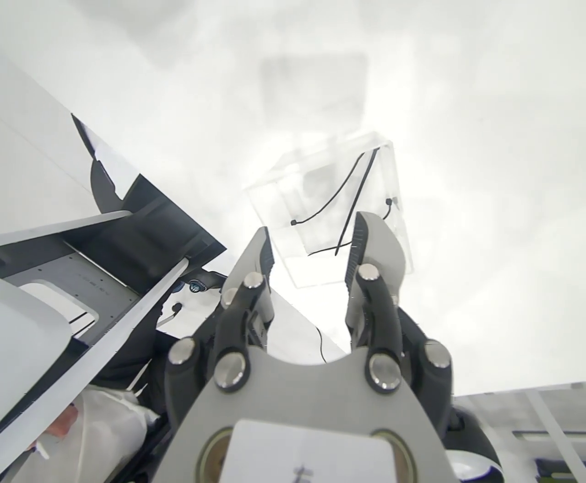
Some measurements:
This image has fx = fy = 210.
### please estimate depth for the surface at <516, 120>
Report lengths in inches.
about 4.9 inches

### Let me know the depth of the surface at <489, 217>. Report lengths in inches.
about 6.1 inches

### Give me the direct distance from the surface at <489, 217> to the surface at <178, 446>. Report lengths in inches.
about 8.2 inches

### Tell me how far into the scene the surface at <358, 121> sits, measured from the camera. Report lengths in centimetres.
about 14.0 centimetres

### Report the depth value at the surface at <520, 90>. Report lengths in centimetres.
about 11.6 centimetres

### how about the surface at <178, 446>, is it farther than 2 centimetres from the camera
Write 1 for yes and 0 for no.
1

